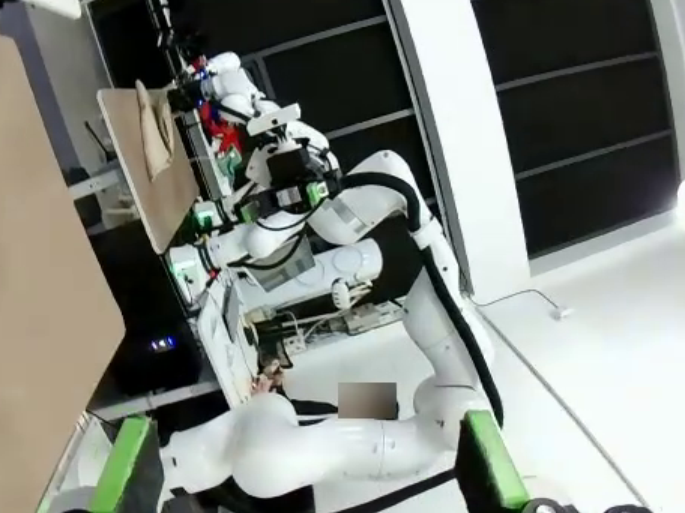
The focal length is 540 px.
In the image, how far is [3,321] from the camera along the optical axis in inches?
22.51

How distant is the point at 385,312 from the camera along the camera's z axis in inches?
192.53

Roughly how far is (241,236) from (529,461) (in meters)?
2.307

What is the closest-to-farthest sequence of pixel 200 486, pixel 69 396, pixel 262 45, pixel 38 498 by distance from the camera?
pixel 38 498
pixel 69 396
pixel 200 486
pixel 262 45

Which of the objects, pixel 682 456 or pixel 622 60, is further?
pixel 622 60

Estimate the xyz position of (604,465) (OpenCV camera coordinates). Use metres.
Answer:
(1.561, 1.212, 2.788)

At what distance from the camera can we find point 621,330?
3.841m

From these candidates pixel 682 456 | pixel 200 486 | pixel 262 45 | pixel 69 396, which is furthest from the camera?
pixel 262 45

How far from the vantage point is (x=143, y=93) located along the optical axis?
2060mm

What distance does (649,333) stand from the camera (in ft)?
12.096

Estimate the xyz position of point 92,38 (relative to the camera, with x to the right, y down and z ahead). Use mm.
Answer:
(-2164, -1944, 4164)

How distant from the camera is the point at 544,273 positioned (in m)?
5.024

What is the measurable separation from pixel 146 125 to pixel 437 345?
1.582 metres

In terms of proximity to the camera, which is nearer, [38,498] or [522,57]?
[38,498]

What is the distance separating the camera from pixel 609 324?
155.68 inches

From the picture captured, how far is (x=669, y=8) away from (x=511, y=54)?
1930mm

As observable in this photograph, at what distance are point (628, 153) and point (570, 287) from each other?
1.579 meters

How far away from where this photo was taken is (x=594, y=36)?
451.4 cm

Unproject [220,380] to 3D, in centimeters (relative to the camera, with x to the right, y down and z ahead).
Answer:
(-45.5, 46.2, 195.9)

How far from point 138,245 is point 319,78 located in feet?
9.860

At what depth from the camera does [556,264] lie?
5030 millimetres

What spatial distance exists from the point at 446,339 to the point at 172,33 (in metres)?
3.449

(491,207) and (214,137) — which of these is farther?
(491,207)
